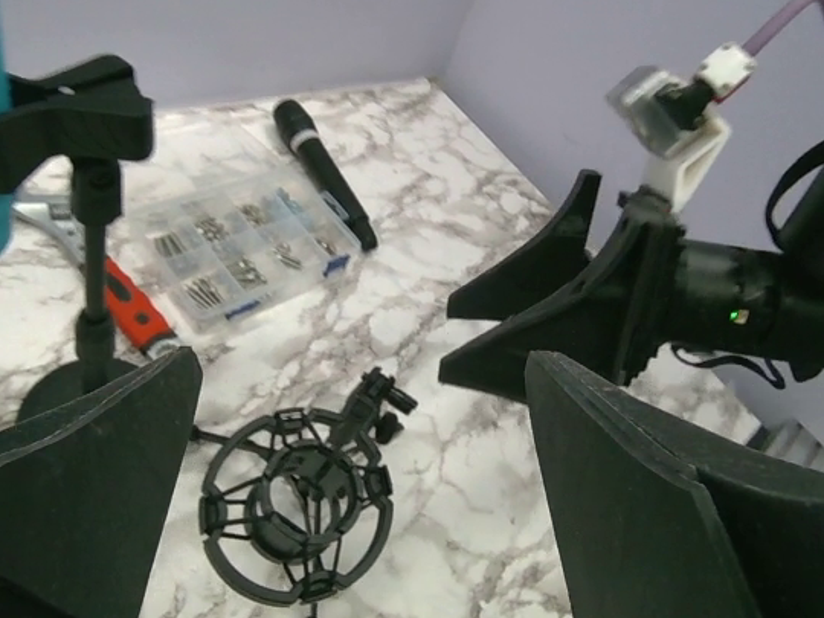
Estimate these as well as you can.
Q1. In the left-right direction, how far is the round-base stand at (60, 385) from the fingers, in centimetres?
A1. The horizontal offset in the image from the tool tip to the round-base stand is 25.1 cm left.

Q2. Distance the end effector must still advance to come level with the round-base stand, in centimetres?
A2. Counting only the direction the gripper points, the round-base stand is ahead of the jaw tips by 15.9 cm.

